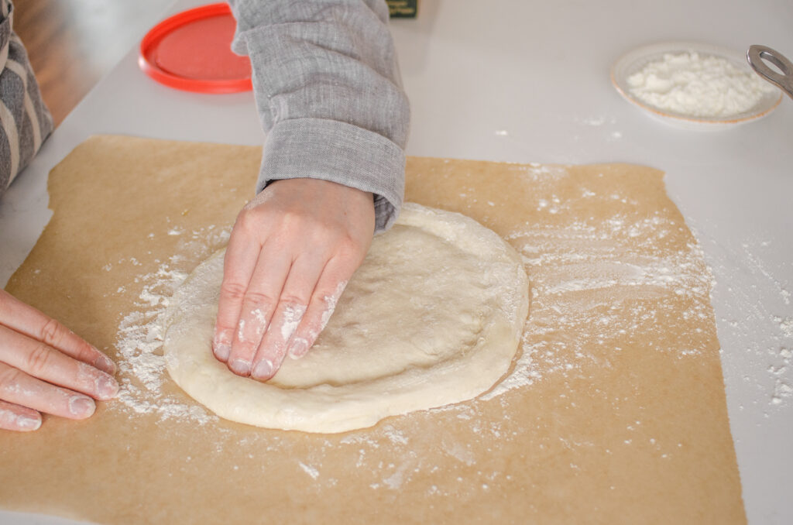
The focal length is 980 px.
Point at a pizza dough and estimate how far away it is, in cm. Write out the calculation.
Position in the image: (373, 331)
Edges: (180, 385), (526, 289)
Size in the image = √((526 − 180)² + (385 − 289)²) = 359 px
Actual size ≈ 25.7 cm
Distance from the camera = focal length × actual size ÷ size in the image = 980 × 25.7 ÷ 359 = 70.2 cm
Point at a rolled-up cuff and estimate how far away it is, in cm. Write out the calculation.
Position in the image: (337, 161)
Edges: (267, 138), (403, 182)
Size in the image = √((403 − 267)² + (182 − 138)²) = 143 px
Actual size ≈ 10.5 cm
Distance from the camera = focal length × actual size ÷ size in the image = 980 × 10.5 ÷ 143 = 72.0 cm
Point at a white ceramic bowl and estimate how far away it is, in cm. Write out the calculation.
Position in the image: (676, 118)
Edges: (613, 66), (774, 107)
Size in the image = √((774 − 613)² + (107 − 66)²) = 166 px
Actual size ≈ 16.0 cm
Distance from the camera = focal length × actual size ÷ size in the image = 980 × 16.0 ÷ 166 = 94.5 cm
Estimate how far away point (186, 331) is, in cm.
70.3
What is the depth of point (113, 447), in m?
0.646
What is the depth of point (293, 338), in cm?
67.1
